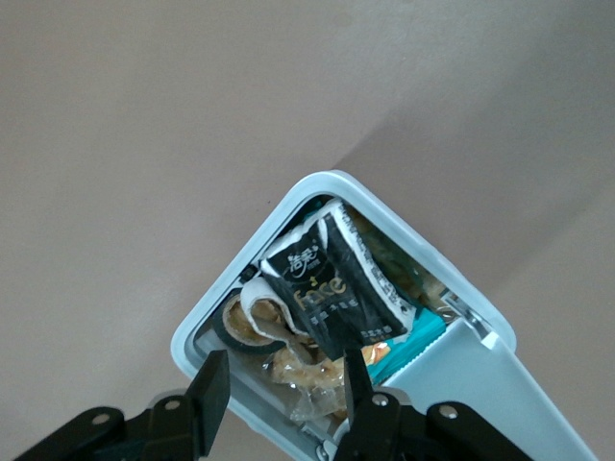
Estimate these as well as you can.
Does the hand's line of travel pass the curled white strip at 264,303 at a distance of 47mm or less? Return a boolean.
true
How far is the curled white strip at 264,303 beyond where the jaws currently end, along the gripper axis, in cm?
roughly 4.0cm
